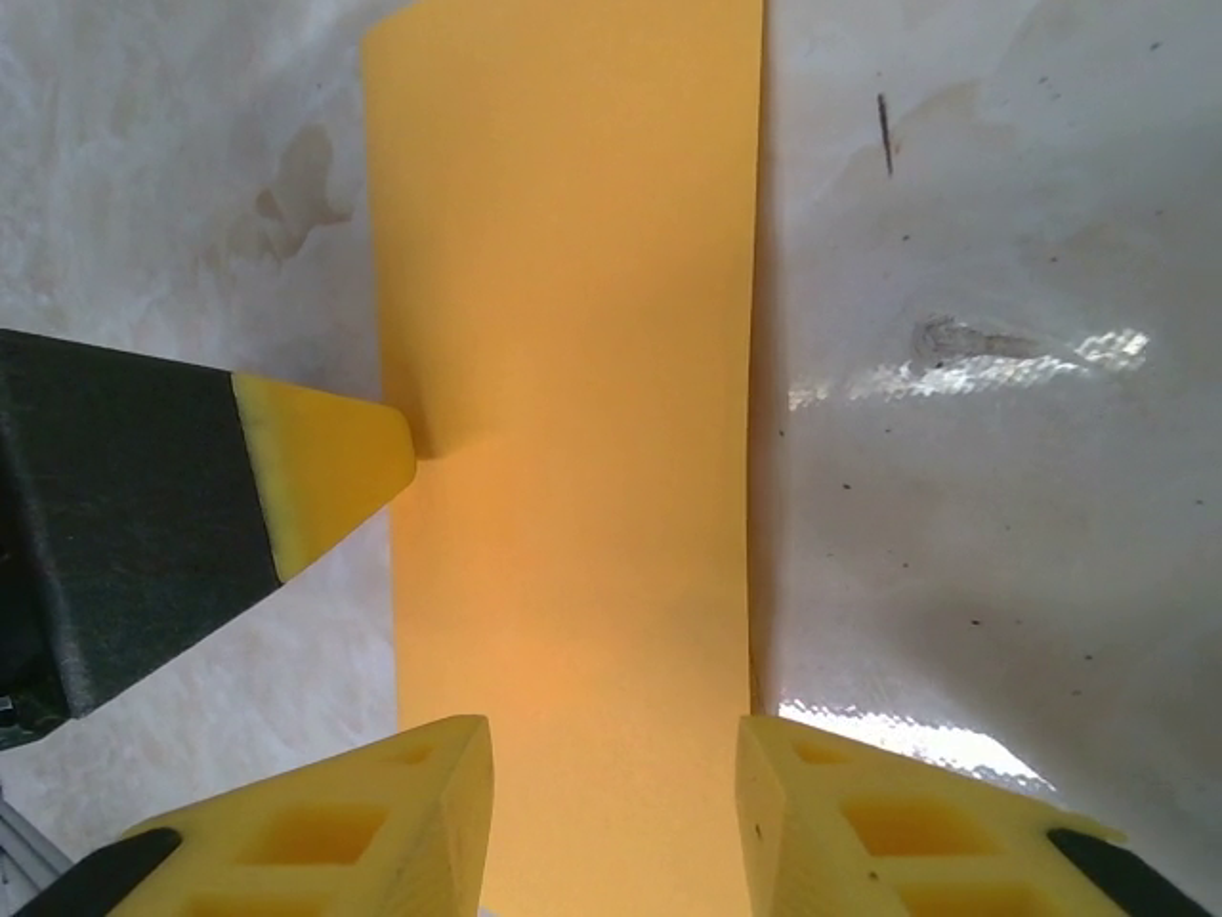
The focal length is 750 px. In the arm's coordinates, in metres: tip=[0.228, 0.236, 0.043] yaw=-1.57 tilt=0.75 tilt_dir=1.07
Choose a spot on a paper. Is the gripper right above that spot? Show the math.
Paper: at (571, 344)
Where the gripper would land: (755, 666)
Gap right in the image: about -0.037 m
Gap up in the image: about 0.052 m
Image right, in the arm's axes = (cos(yaw), sin(yaw)) = (cos(-1.57), sin(-1.57)) = (0.001, -1.000)
Image up, in the arm's axes = (-sin(yaw), cos(yaw)) = (1.000, 0.001)
Move = gap right * image right + gap up * image up = -0.037 * (0.001, -1.000) + 0.052 * (1.000, 0.001) = (0.052, 0.037) m
Target = tip + move = (0.228, 0.236) + (0.052, 0.037) = (0.280, 0.273) m
Distance to move = sqrt(0.052^2 + 0.037^2) = 0.064 m
Lined up (within 0.02 m)? 0.064 >= 0.02, so no
